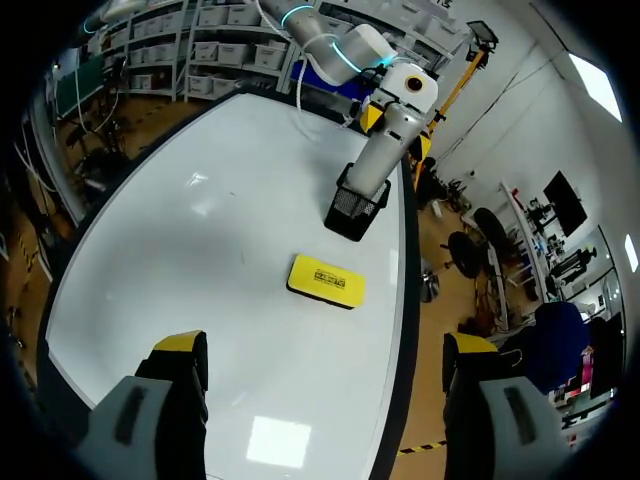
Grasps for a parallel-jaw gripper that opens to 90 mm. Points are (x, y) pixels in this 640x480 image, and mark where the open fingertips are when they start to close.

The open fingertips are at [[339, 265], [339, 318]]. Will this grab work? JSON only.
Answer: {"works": true}

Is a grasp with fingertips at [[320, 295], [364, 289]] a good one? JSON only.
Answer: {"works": false, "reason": "finger_hits_object"}

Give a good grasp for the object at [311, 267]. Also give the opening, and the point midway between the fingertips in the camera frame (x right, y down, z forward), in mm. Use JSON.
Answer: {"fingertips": [[321, 313], [333, 262]], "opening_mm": 85, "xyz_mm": [3, 62, 308]}

